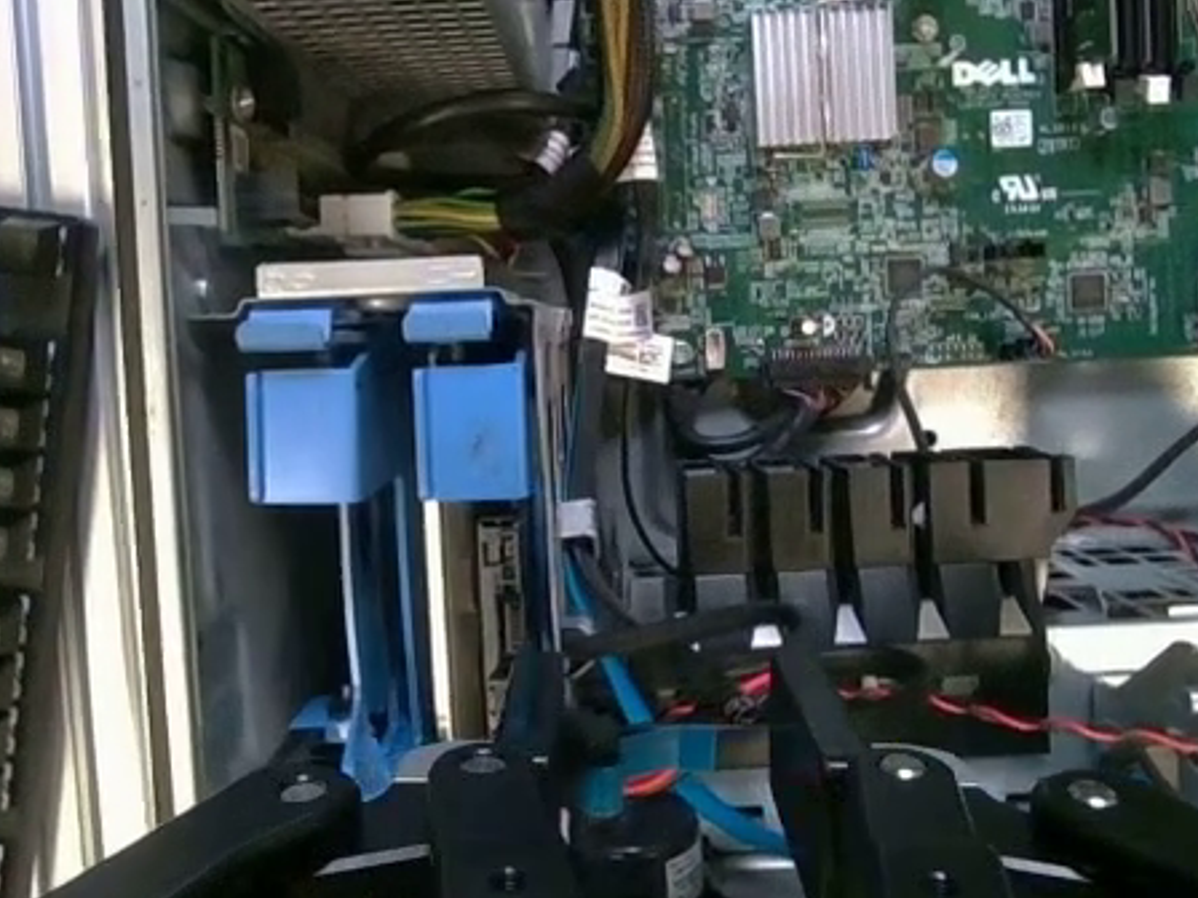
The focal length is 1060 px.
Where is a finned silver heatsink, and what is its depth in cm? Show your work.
Location: (824, 92)
Endpoints: (752, 77), (894, 70)
Apparent span = √((894 − 752)² + (77 − 70)²) = 142 px
Actual span ≈ 4.4 cm
Depth = focal length × actual span ÷ apparent span = 1060 × 4.4 ÷ 142 = 32.8 cm
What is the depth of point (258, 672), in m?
0.231
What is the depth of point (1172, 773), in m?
0.223
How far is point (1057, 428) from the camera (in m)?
0.352
